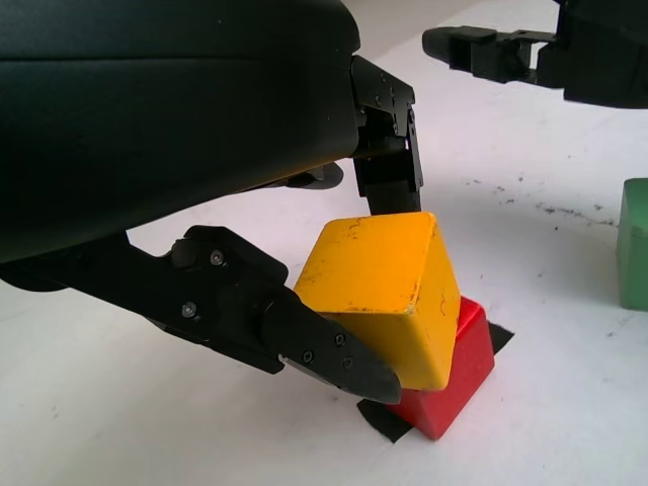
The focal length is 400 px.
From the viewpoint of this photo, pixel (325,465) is 20 cm away.
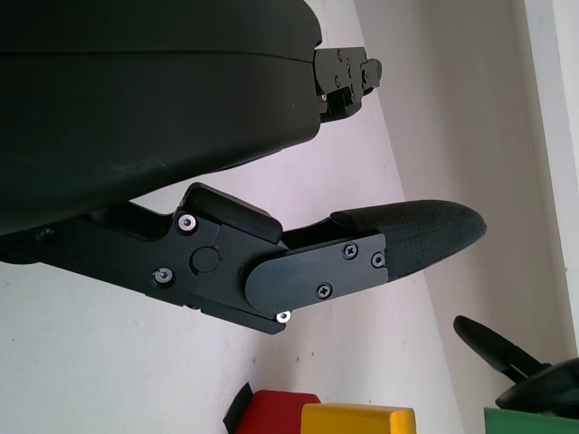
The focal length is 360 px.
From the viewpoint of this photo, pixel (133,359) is 17 cm away.
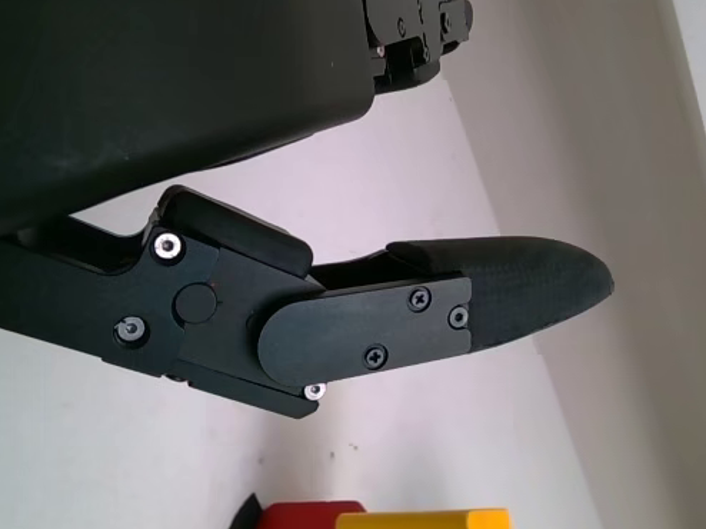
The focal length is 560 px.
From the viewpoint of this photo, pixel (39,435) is 17 cm away.
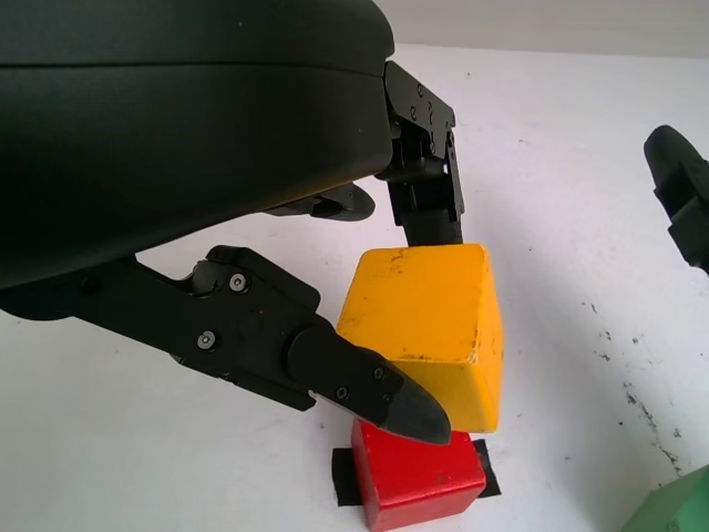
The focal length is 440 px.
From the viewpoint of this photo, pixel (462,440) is 21 cm away.
